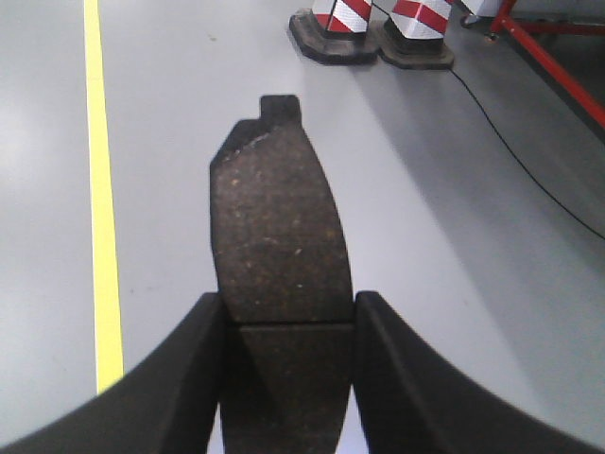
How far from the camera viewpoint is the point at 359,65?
2.06m

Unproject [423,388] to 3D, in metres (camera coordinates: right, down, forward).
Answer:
(0.024, 0.033, 0.085)

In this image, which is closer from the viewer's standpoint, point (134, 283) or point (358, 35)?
point (134, 283)

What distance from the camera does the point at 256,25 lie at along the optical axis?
2111mm

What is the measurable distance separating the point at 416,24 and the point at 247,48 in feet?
2.49

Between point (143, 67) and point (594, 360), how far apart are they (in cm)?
174.8

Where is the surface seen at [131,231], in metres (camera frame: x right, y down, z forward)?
(-0.432, 0.067, 1.271)

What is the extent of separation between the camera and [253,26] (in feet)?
6.87

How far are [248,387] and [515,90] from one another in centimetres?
240.2

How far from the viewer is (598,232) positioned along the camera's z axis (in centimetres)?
165.7

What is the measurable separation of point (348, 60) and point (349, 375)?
202.2cm

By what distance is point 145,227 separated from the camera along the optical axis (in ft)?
4.23

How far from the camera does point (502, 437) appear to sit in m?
0.07

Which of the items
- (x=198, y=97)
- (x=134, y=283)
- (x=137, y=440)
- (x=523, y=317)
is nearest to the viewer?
(x=137, y=440)

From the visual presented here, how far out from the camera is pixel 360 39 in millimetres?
2067

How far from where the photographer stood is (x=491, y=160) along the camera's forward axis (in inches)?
71.03

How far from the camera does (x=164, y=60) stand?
1.81 meters

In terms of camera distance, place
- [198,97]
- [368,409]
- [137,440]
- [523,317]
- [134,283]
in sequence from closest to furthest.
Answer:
[137,440]
[368,409]
[134,283]
[523,317]
[198,97]

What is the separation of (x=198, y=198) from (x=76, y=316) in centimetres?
46.7

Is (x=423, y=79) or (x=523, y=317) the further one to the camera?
(x=423, y=79)

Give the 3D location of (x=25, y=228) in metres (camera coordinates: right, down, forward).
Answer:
(-0.688, 0.056, 1.215)

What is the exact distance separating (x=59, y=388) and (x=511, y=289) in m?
1.23

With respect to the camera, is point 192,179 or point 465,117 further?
point 465,117
